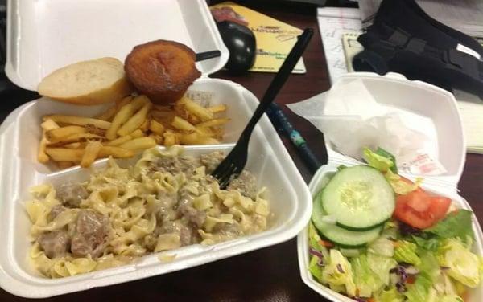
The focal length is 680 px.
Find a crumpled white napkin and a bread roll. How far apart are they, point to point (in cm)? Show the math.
Crumpled white napkin: at (362, 124), depth ≈ 60.8 cm
Bread roll: at (87, 83), depth ≈ 56.7 cm
Difference in the image plane ≈ 23.8 cm
Depth difference = 60.8 - 56.7 = 4.1 cm
Straight-line distance = √(difference in the image plane² + depth difference²) = √(23.8² + 4.1²) = 24.2 cm
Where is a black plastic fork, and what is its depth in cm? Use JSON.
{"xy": [270, 95], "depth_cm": 53.5}
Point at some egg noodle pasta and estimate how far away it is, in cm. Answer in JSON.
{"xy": [139, 213], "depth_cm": 52.1}
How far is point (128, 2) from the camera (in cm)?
69.0
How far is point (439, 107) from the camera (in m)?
0.656
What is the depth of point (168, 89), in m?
0.558
